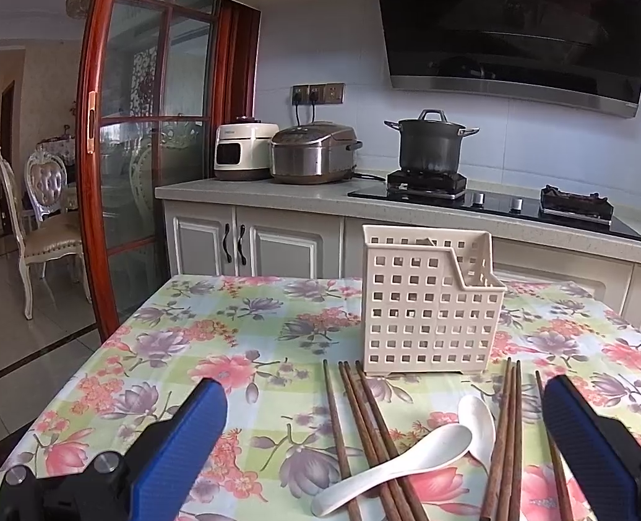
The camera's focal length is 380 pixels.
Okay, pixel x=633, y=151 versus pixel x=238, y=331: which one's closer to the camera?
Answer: Pixel x=238, y=331
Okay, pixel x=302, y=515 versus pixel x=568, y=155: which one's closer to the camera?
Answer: Pixel x=302, y=515
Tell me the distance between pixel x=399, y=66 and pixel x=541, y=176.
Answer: 26.1 inches
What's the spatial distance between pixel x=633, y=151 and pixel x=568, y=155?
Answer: 10.3 inches
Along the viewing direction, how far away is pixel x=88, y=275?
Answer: 50.5 inches
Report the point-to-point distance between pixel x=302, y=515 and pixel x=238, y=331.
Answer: 11.7 inches
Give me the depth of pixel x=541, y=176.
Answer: 47.6 inches
